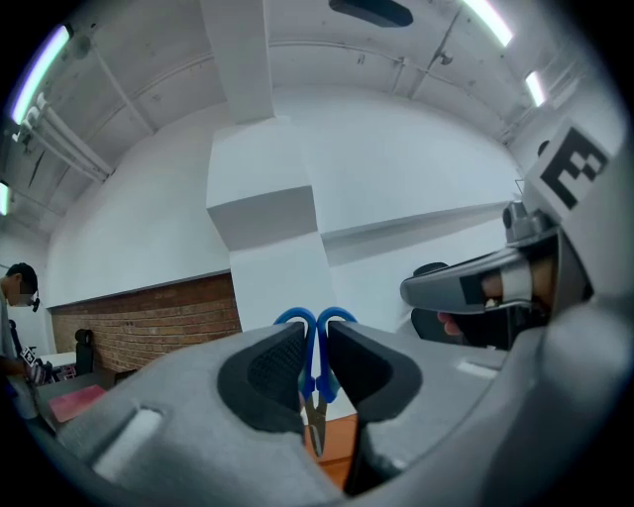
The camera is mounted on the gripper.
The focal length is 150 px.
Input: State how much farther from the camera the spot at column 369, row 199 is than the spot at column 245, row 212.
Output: 21.3 cm.
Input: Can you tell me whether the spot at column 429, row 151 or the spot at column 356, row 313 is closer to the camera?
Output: The spot at column 356, row 313.
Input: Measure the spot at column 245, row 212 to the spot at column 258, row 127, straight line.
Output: 48.7 cm.
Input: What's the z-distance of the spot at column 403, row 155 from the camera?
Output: 86.0 cm.
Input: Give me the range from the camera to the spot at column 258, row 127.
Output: 60.2 cm.
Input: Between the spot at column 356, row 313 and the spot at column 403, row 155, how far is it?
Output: 108.8 cm.
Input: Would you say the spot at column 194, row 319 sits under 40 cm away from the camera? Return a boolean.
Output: False
